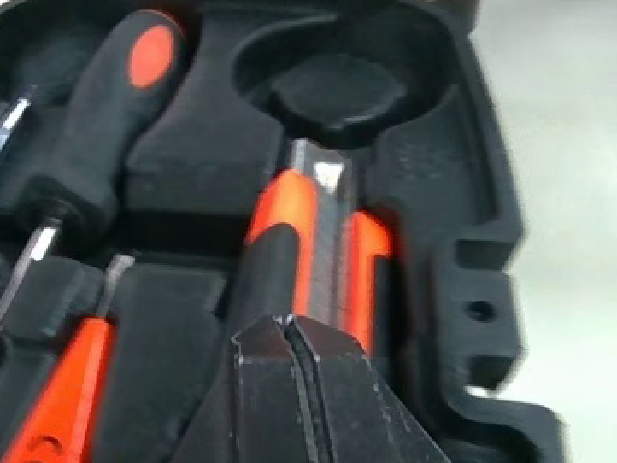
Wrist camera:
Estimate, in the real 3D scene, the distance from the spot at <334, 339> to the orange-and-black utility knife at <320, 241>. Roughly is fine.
They're about 4 cm apart.

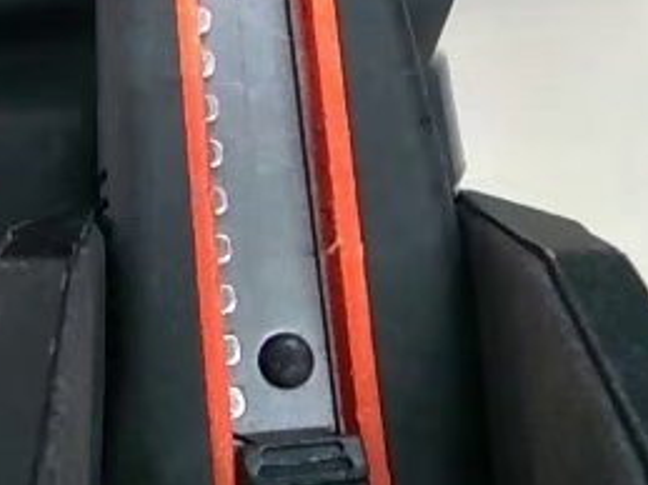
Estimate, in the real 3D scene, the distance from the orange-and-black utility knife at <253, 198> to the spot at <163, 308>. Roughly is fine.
They're about 2 cm apart.

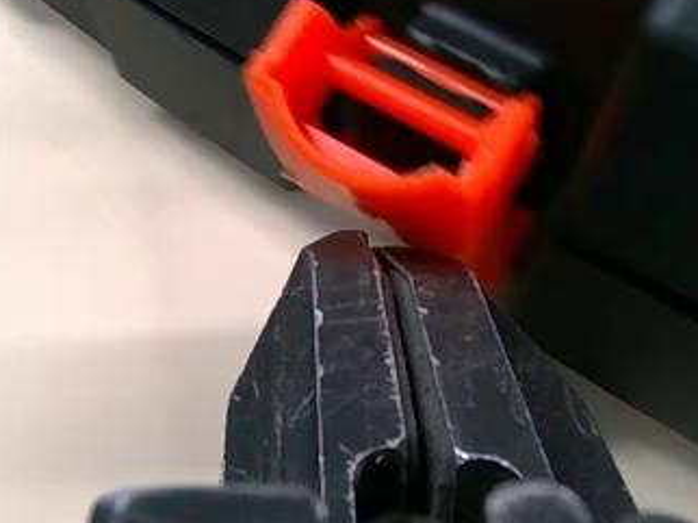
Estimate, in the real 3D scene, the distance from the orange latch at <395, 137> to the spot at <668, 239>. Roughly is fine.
They're about 3 cm apart.

